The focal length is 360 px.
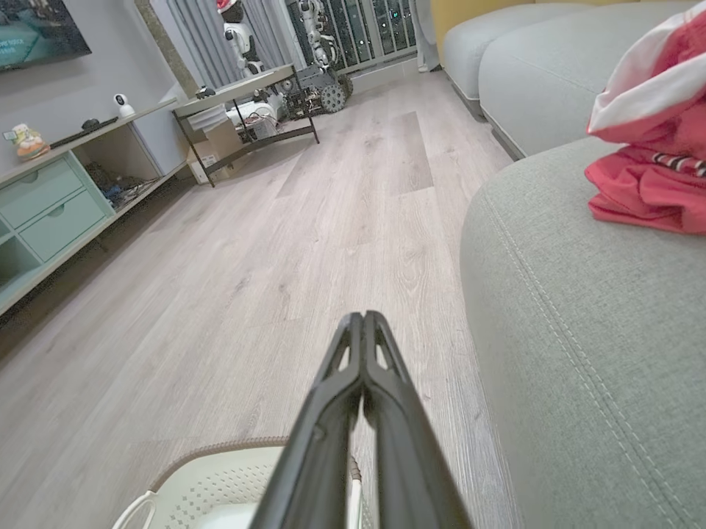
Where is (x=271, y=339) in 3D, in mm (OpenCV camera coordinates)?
(-201, 187, 916)

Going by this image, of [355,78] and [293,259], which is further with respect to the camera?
[355,78]

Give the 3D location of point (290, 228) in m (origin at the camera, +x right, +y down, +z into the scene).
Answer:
(-0.239, -0.136, 1.429)

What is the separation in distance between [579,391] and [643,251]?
12.4 cm

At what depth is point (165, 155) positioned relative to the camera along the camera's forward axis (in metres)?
2.157

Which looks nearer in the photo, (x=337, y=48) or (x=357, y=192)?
(x=357, y=192)

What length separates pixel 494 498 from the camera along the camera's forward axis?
19.26 inches

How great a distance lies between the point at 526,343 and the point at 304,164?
76.82 inches

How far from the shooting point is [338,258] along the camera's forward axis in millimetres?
1134

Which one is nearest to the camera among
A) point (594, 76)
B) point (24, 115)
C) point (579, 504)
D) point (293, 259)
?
point (579, 504)

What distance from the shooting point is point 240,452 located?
19.65 inches

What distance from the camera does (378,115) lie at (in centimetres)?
248.5

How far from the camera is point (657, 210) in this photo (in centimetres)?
26.7

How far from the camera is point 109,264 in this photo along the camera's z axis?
5.778 ft

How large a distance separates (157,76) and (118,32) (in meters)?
0.347

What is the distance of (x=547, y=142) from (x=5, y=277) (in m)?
1.974

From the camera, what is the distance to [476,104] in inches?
66.77

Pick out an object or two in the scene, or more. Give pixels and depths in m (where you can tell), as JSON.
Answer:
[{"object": "low TV cabinet", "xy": [15, 220], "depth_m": 1.359}, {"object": "seat", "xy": [625, 353], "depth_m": 0.225}, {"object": "table", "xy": [248, 85]}]
